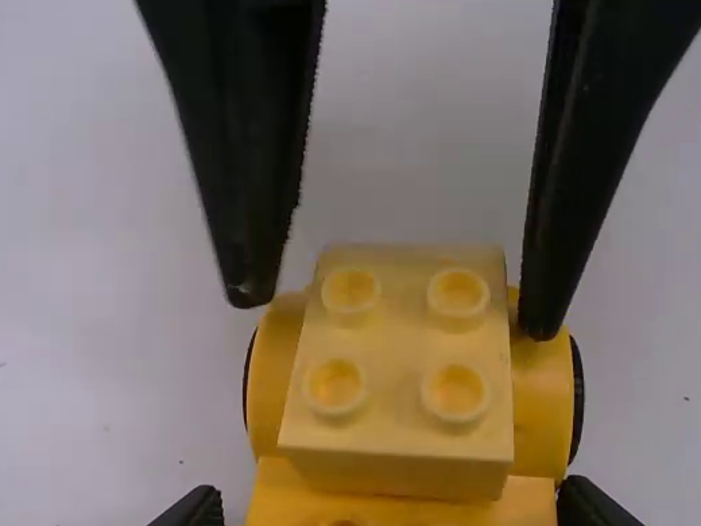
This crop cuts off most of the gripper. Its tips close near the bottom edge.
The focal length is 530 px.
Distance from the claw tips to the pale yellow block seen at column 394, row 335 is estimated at 3.5 cm.
